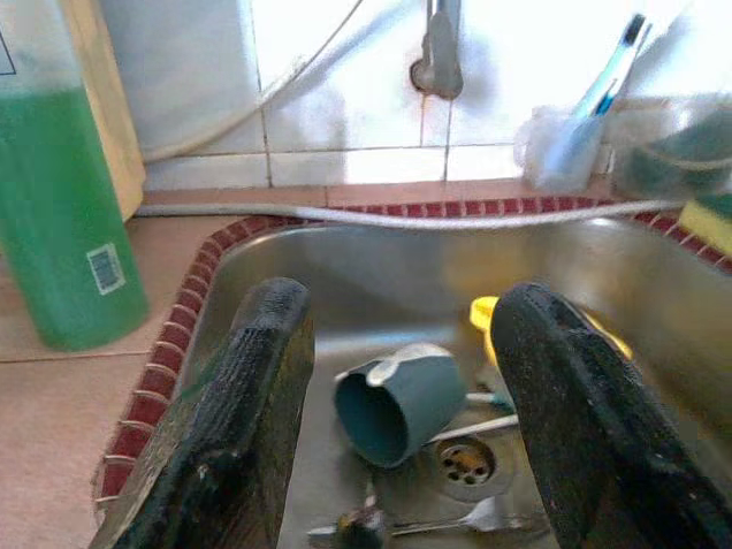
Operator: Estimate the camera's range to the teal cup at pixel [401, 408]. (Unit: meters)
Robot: 0.344 meters
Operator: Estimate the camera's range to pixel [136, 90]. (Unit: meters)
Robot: 0.442 meters
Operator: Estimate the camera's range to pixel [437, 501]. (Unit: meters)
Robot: 0.367 meters
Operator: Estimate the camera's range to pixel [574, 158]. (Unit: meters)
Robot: 0.461 meters
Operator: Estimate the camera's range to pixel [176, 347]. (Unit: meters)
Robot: 0.275 meters
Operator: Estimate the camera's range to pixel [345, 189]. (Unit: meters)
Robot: 0.498 meters
